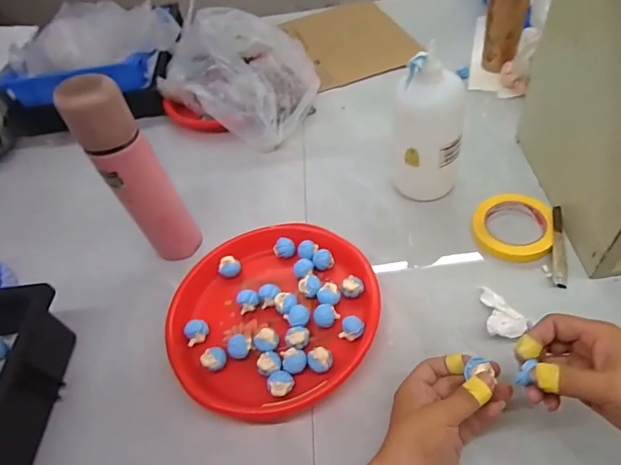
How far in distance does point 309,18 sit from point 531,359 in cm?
89.9

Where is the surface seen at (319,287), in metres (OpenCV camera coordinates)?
(0.013, 0.069, 0.525)

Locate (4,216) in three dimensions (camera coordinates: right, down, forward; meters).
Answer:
(-0.442, -0.022, 0.653)

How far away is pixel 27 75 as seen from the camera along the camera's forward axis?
2.699 ft

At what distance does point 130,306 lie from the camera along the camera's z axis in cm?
57.4

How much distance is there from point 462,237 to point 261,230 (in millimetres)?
274

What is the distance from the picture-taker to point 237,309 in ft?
1.774

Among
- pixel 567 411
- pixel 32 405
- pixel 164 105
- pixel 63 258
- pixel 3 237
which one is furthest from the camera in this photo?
pixel 164 105

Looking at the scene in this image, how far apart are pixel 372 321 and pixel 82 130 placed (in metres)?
0.370

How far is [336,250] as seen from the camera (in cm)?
56.1

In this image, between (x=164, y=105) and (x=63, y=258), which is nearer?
(x=63, y=258)

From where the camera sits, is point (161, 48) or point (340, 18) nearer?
point (161, 48)

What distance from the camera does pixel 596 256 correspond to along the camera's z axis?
1.538 ft

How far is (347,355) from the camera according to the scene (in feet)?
1.561

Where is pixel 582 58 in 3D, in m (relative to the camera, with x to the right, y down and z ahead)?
(0.303, -0.194, 0.447)

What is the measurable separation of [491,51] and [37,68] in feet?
2.760

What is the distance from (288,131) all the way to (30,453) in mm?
572

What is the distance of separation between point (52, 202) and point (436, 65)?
1.879 feet

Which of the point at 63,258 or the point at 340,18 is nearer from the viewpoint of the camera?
the point at 63,258

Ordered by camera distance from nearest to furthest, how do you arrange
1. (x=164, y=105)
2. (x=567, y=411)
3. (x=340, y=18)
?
(x=567, y=411), (x=164, y=105), (x=340, y=18)

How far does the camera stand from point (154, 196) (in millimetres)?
536

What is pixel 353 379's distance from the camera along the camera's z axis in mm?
461

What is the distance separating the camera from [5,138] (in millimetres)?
818
